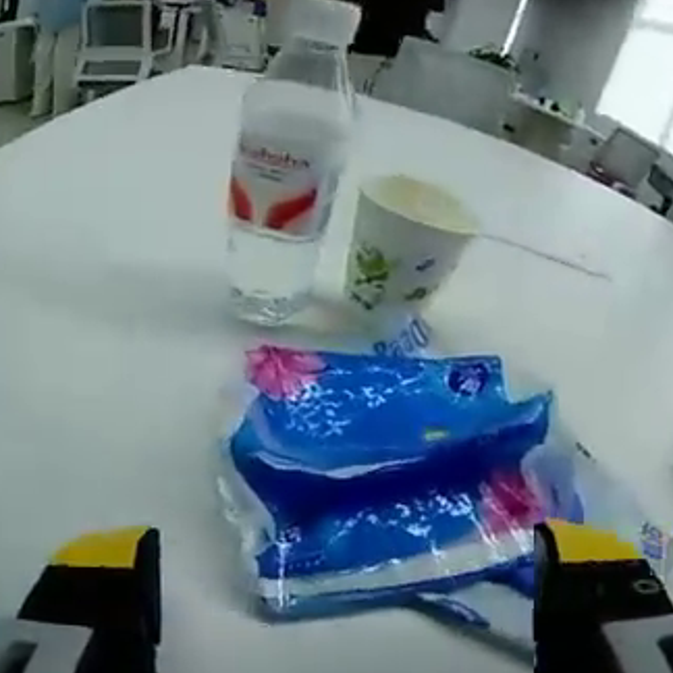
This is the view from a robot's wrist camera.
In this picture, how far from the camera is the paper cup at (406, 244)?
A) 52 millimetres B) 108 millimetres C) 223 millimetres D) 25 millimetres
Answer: C
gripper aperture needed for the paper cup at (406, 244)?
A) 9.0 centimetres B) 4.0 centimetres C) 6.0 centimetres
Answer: C
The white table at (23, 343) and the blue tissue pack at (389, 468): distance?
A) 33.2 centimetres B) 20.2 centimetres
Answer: B
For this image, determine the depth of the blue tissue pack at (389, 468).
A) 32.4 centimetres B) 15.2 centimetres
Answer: B
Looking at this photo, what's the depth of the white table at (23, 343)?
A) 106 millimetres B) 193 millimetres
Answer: B
